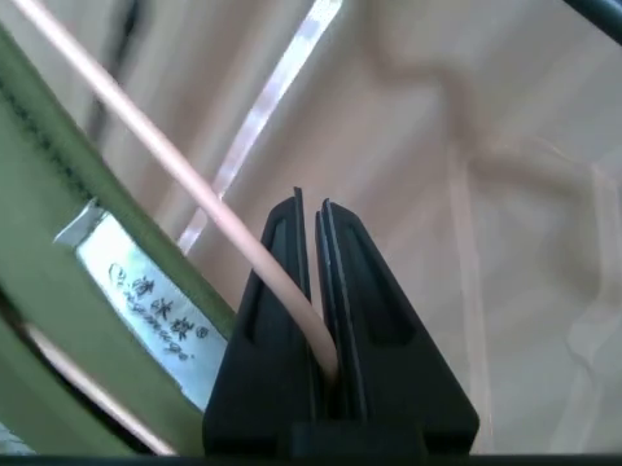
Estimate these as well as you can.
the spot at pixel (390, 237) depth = 61cm
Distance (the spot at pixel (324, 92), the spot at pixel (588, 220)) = 35cm
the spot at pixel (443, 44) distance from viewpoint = 47cm
